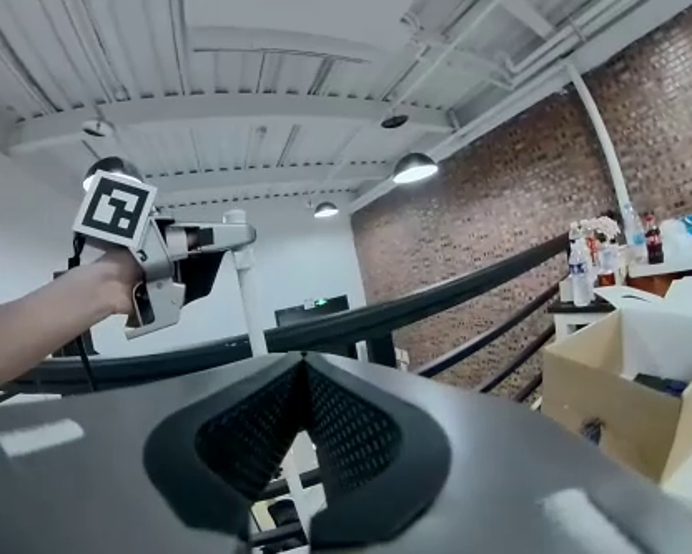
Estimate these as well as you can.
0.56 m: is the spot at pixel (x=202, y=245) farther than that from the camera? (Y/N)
N
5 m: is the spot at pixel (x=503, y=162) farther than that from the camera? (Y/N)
N
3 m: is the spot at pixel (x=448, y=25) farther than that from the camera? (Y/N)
N
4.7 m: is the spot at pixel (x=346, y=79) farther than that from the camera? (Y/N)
N
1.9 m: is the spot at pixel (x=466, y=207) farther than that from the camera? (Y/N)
Y
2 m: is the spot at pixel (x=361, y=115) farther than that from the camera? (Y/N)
Y
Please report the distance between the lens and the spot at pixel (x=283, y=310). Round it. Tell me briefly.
5.9 m from the camera.
